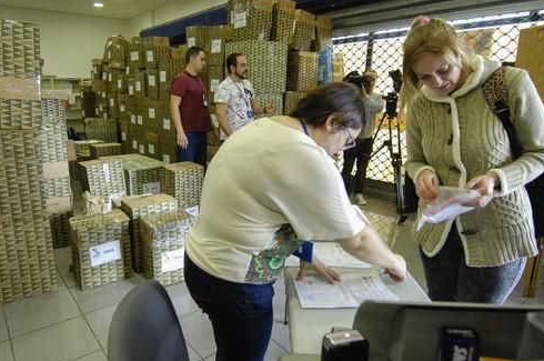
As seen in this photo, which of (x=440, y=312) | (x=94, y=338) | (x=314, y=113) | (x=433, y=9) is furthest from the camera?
(x=433, y=9)

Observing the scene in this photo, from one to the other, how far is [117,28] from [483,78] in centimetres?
982

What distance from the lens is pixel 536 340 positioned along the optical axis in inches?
21.4

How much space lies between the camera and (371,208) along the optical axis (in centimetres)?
421

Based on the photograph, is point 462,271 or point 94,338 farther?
point 94,338

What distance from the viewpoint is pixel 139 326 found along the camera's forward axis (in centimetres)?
79

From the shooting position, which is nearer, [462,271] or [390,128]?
[462,271]

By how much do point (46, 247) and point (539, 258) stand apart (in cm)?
308

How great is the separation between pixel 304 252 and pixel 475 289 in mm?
546

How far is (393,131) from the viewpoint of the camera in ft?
14.8

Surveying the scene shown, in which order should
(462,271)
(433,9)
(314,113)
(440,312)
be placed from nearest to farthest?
1. (440,312)
2. (314,113)
3. (462,271)
4. (433,9)

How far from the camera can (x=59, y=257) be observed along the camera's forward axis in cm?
267

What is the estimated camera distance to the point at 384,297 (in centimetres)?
109

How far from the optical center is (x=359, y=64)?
14.6 ft

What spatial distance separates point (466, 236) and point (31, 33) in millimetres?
2361

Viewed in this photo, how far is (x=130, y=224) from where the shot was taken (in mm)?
2465

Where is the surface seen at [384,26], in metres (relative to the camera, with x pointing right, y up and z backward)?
(1.18, 1.63, -3.89)

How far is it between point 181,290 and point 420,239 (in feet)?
5.30

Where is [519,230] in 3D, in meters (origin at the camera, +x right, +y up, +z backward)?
(0.72, -0.15, -1.14)

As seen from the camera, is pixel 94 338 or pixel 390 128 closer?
pixel 94 338

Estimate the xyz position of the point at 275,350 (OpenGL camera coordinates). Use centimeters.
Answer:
(1, -86, -187)

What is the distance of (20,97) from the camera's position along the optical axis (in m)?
1.98

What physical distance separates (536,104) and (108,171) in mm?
2978
